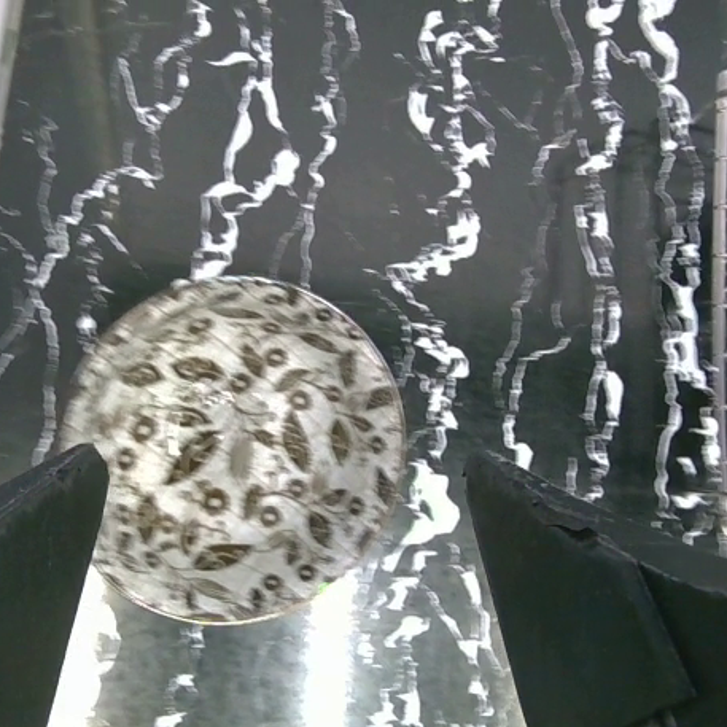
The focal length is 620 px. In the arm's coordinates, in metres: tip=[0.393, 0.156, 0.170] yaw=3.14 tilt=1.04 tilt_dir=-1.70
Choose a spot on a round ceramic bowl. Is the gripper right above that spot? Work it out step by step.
Round ceramic bowl: pixel (239, 409)
Where the gripper would land: (235, 473)
Gap right in the image ≈ 0.001 m
Gap up in the image ≈ 0.025 m
Image right, in the arm's axes = (cos(yaw), sin(yaw)) = (cos(3.14), sin(3.14)) = (-1.000, 0.002)
Image up, in the arm's axes = (-sin(yaw), cos(yaw)) = (-0.002, -1.000)
Move = gap right × image right + gap up × image up = 0.001 × (-1.000, 0.002) + 0.025 × (-0.002, -1.000) = (-0.001, -0.025) m
Goal = tip + move = (0.393, 0.156) + (-0.001, -0.025) = (0.392, 0.131) m
Distance to move = √((-0.001)² + (-0.025)²) = 0.025 m
Lined up (within 0.02 m)? 0.025 ≥ 0.02, so no
